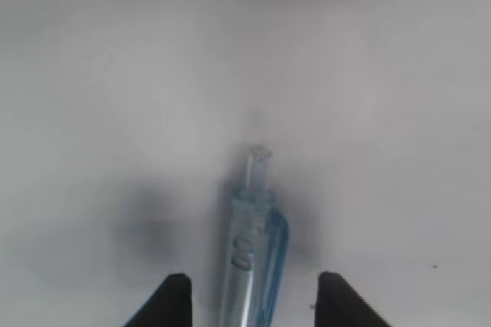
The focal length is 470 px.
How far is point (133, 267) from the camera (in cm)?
13.2
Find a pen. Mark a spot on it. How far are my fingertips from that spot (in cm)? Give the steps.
Where the fingertips would meet: at (253, 308), depth: about 12.0 cm
Pen: at (258, 238), depth: about 12.0 cm
Ahead = object depth - fingertip depth = 12.0 - 12.0 = 0.0 cm
Right of the fingertips: about 0.1 cm
Down from the fingertips: about -1.8 cm
Distance = sqrt(ahead^2 + right^2 + down^2) = sqrt(0.0^2 + 0.1^2 + (-1.8)^2) = 1.8 cm
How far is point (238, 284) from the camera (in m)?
0.126
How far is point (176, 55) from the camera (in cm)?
11.1
